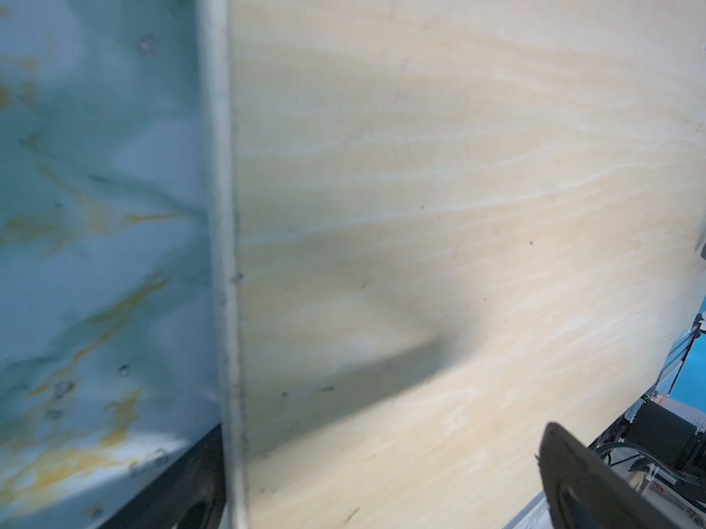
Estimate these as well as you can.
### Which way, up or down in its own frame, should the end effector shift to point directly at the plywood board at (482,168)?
up

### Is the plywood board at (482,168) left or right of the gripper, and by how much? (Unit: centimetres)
right 2.8 centimetres

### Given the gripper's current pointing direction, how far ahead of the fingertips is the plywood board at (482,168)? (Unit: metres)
around 0.026 metres

